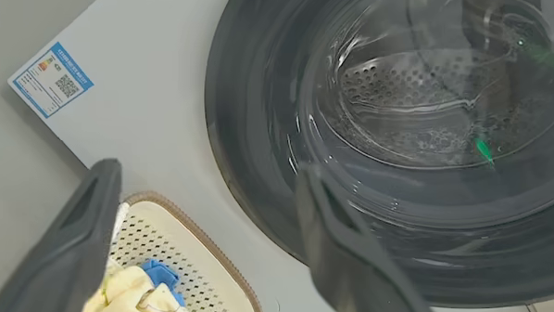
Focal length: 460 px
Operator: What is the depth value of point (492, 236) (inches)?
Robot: 21.9 in
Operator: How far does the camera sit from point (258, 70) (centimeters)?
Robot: 46.0 cm
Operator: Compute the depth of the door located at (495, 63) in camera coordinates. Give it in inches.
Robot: 19.5 in
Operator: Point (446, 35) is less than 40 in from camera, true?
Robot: Yes
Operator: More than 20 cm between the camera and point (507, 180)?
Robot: Yes
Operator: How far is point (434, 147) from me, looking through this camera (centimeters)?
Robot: 57.0 cm
